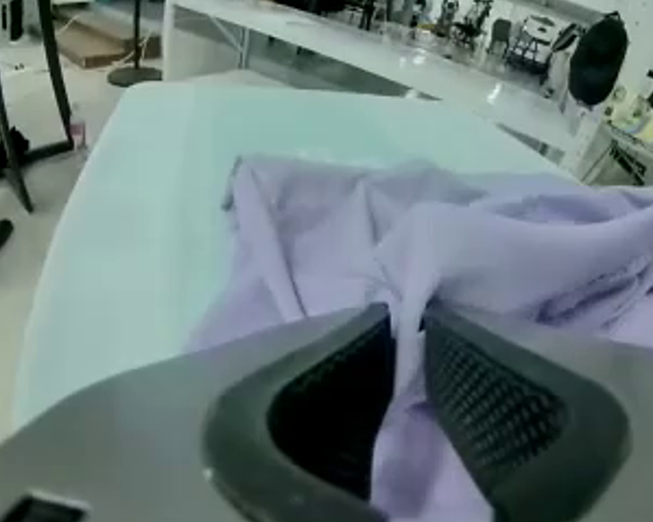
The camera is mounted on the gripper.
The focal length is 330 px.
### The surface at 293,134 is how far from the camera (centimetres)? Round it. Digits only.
39

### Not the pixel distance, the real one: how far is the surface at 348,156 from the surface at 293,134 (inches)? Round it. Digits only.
3

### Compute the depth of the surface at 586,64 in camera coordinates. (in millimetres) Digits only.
557

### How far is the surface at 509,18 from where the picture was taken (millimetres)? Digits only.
4031

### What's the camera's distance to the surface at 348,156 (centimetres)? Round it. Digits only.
37

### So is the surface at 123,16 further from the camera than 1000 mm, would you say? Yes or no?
yes

